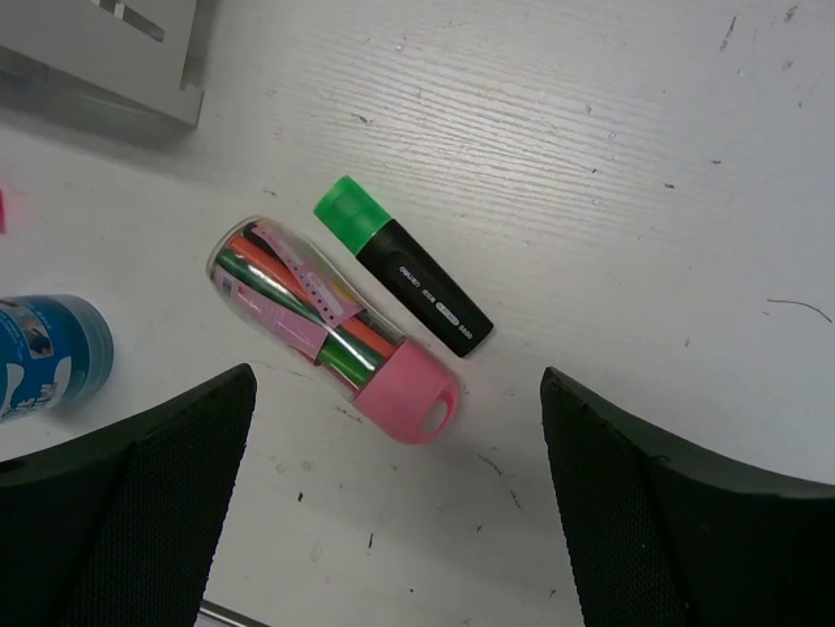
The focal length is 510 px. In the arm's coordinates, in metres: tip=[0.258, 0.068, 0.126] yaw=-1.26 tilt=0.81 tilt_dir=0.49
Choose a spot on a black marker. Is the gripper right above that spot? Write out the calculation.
Black marker: pixel (384, 247)
Going straight down, the gripper lands at: (445, 336)
Error right in the image ≈ -0.029 m
Error up in the image ≈ 0.043 m
Image right, in the arm's axes = (cos(yaw), sin(yaw)) = (cos(-1.26), sin(-1.26)) = (0.306, -0.952)
Image up, in the arm's axes = (-sin(yaw), cos(yaw)) = (0.952, 0.306)
Move = error right · image right + error up · image up = -0.029 · (0.306, -0.952) + 0.043 · (0.952, 0.306) = (0.032, 0.041) m
Goal = tip + move = (0.258, 0.068) + (0.032, 0.041) = (0.290, 0.109) m
Length of the move = √(0.032² + 0.041²) = 0.052 m
Lined up (within 0.02 m)? 0.052 ≥ 0.02, so no
